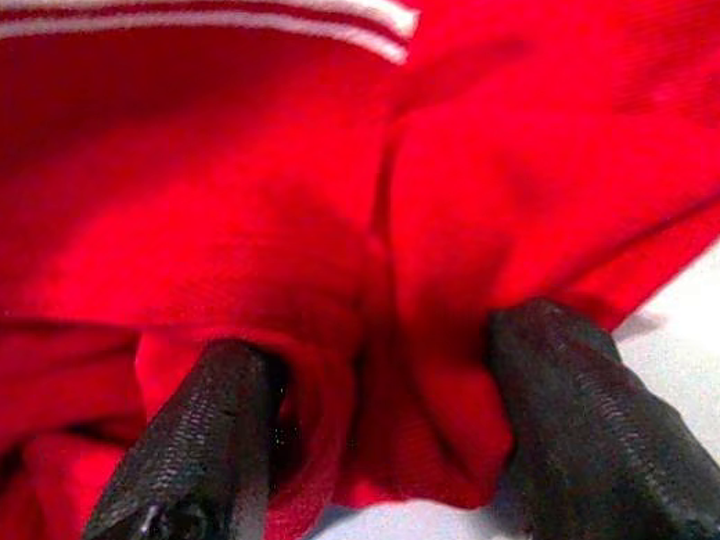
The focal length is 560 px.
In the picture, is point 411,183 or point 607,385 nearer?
point 607,385

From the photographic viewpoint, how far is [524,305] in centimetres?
8.7

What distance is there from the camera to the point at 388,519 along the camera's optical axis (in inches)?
3.99

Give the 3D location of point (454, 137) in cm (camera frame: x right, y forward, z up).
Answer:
(1.6, 9.6, 2.3)

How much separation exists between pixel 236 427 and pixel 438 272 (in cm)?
4.2

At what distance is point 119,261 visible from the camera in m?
0.088

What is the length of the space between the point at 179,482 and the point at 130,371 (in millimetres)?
45

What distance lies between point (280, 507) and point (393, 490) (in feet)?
0.071

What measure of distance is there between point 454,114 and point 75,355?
0.080 meters

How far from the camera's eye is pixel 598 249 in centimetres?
9.2

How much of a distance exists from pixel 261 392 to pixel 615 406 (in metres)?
0.045

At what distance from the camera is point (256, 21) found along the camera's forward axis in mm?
84

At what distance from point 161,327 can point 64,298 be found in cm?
1.8

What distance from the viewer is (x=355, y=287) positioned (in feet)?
0.326

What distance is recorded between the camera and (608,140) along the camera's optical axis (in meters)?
0.089

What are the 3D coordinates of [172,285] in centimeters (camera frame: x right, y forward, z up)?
(-2.9, 8.5, -0.3)

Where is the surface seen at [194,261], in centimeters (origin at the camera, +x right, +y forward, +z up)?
(-2.6, 8.6, 0.1)

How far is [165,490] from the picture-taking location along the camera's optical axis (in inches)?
2.34

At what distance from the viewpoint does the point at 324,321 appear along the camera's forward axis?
9.5cm

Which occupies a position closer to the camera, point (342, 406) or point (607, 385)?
point (607, 385)

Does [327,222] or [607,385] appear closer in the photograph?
[607,385]
